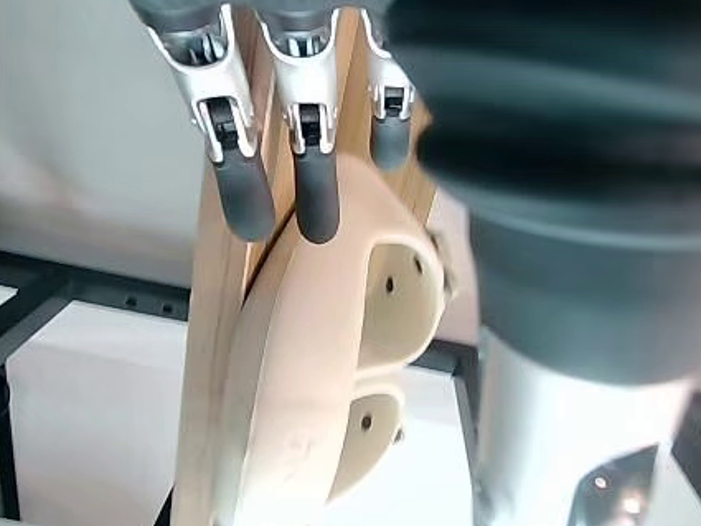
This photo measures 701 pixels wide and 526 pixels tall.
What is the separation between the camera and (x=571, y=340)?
6.3 centimetres

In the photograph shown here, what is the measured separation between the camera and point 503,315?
73mm

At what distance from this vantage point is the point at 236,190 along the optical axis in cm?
11.1

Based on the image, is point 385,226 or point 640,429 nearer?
point 640,429

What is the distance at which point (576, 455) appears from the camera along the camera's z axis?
0.229 ft

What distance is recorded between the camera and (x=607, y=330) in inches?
2.32

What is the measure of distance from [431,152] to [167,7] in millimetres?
47

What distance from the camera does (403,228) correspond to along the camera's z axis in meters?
0.170

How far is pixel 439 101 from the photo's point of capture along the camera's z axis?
0.210 feet

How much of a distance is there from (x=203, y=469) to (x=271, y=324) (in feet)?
0.158

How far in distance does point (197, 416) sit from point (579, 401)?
4.04 inches

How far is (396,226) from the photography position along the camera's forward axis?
0.166m

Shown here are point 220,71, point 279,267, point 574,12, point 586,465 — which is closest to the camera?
point 574,12

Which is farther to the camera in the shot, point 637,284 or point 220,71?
point 220,71

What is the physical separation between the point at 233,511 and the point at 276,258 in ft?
0.228

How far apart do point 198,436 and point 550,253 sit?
111mm

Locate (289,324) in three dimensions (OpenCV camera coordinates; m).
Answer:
(-0.015, 0.015, 0.127)

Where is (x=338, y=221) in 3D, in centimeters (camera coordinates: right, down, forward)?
(-0.3, -1.2, 13.7)

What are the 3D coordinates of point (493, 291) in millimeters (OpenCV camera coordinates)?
(21, 4, 73)

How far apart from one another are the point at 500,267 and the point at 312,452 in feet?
0.294

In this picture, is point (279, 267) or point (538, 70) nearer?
point (538, 70)

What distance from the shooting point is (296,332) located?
0.128 meters

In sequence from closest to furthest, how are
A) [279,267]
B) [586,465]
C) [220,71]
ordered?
[586,465] < [220,71] < [279,267]
